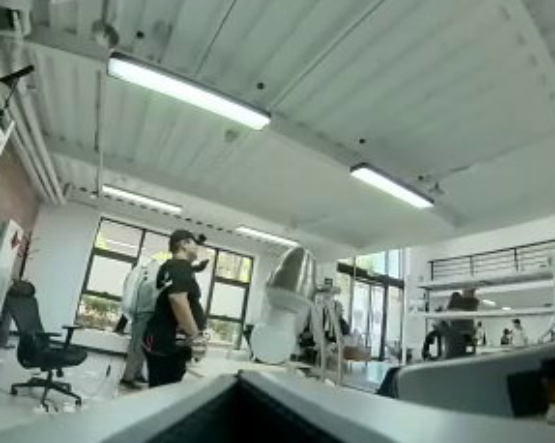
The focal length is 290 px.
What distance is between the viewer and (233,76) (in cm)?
235.3

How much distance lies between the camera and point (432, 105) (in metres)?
2.423

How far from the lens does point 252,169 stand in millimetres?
3895

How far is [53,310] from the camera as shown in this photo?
4125 mm

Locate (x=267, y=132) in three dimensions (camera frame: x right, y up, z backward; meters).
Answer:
(-0.081, 0.835, -2.675)

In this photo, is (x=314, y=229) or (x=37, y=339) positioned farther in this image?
(x=314, y=229)

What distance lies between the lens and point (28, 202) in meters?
3.792

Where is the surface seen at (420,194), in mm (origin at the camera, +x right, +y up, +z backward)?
(1643, 311, -3229)

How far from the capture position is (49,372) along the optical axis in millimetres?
2085

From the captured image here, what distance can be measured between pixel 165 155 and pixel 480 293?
513.5cm

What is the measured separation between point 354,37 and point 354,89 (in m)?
0.532

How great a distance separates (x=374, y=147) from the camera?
314.3 centimetres

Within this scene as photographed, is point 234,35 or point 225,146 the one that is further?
point 225,146

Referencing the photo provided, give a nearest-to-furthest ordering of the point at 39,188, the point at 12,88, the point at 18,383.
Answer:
the point at 12,88 → the point at 18,383 → the point at 39,188

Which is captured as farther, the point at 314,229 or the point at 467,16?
the point at 314,229

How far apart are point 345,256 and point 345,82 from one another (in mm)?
3442

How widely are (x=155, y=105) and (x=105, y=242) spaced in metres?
3.211

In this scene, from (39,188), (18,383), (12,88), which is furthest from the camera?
(39,188)

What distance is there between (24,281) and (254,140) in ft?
9.775

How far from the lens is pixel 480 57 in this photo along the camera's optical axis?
6.062ft

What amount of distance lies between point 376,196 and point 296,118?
198.8 centimetres

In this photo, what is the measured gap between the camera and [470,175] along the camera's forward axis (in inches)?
131.69

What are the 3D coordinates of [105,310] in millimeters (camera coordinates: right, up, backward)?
(-3088, -1628, -4596)
